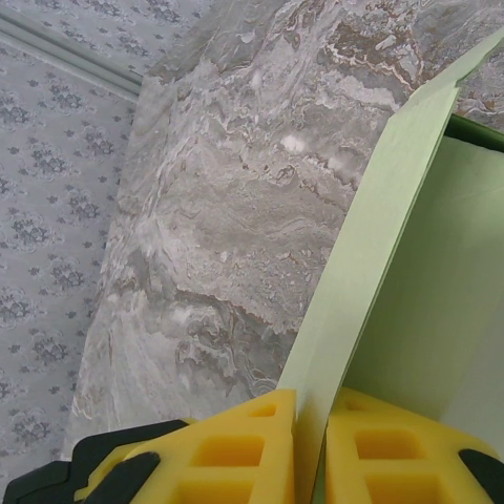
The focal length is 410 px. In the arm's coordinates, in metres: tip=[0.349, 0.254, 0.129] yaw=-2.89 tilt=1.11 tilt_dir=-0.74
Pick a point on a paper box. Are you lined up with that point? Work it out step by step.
Paper box: at (473, 257)
Spot straight below the gripper: (309, 407)
Error right in the image ~ 0.032 m
Error up in the image ~ 0.034 m
Image right, in the arm's axes = (cos(yaw), sin(yaw)) = (cos(-2.89), sin(-2.89)) = (-0.969, -0.249)
Image up, in the arm's axes = (-sin(yaw), cos(yaw)) = (0.249, -0.969)
Move = error right * image right + error up * image up = 0.032 * (-0.969, -0.249) + 0.034 * (0.249, -0.969) = (-0.023, -0.041) m
Target = tip + move = (0.349, 0.254) + (-0.023, -0.041) = (0.326, 0.213) m
Distance to move = sqrt((-0.023)**2 + (-0.041)**2) = 0.047 m
Lined up (within 0.02 m)? 0.047 >= 0.02, so no
